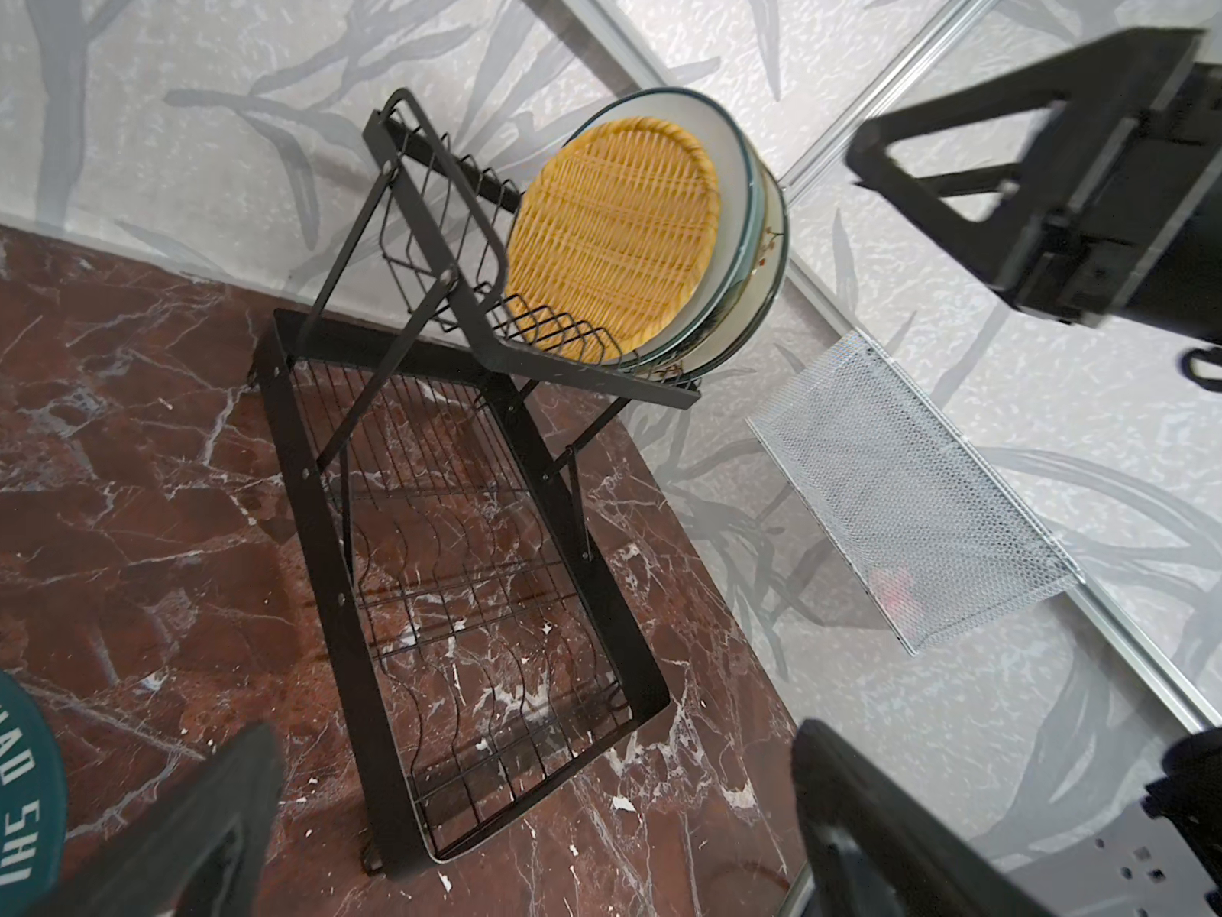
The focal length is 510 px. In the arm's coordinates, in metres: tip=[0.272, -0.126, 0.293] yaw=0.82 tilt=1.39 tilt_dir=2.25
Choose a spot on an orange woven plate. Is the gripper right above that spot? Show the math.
Orange woven plate: at (616, 245)
Spot straight below the gripper: below the image
Error right in the image ≈ 0.075 m
Error up in the image ≈ 0.362 m
Image right, in the arm's axes = (cos(yaw), sin(yaw)) = (cos(0.82), sin(0.82)) = (0.682, 0.731)
Image up, in the arm's axes = (-sin(yaw), cos(yaw)) = (-0.731, 0.682)
Move = error right * image right + error up * image up = 0.075 * (0.682, 0.731) + 0.362 * (-0.731, 0.682) = (-0.213, 0.302) m
Target = tip + move = (0.272, -0.126) + (-0.213, 0.302) = (0.059, 0.176) m
Distance to move = sqrt((-0.213)^2 + 0.302^2) = 0.370 m
Lined up (within 0.02 m)? 0.370 >= 0.02, so no
